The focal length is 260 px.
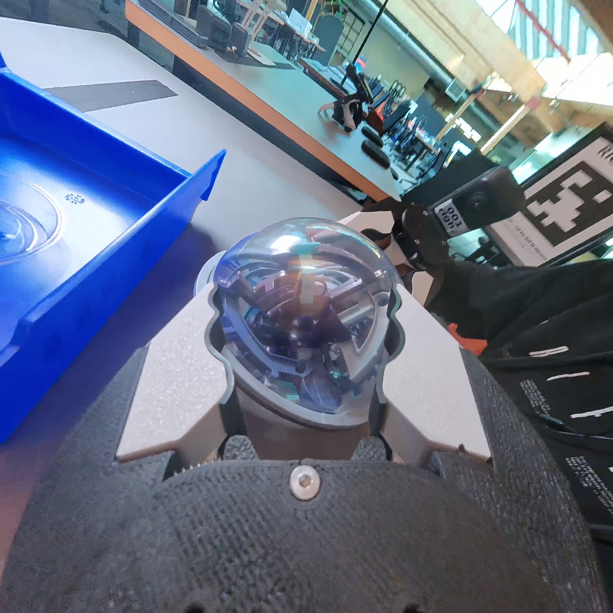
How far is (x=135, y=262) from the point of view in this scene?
0.181 m

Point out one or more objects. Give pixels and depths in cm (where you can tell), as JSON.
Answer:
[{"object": "clear plastic dish", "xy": [19, 225]}, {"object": "maze ball", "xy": [305, 315], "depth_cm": 13.8}, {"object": "blue bin", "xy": [99, 248]}]

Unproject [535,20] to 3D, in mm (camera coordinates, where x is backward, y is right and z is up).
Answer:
(-4214, 3754, 4690)

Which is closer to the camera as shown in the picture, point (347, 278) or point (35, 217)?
point (347, 278)

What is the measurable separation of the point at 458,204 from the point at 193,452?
30.2 cm

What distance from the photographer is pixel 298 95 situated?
915 mm

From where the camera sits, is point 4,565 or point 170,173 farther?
point 170,173

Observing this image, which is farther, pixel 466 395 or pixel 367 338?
pixel 367 338

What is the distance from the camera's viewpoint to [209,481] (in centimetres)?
5.0

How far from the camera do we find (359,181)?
0.687m

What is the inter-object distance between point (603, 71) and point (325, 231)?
23.450 ft

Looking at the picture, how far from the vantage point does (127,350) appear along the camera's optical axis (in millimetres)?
200

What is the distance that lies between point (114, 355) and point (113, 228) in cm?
14.1

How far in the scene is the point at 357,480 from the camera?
0.165 ft

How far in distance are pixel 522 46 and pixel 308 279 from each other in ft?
23.881

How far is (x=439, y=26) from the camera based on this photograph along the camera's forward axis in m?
4.699

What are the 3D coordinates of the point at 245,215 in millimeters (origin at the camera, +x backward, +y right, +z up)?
(-394, -94, 139)

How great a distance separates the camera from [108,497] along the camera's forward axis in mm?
51
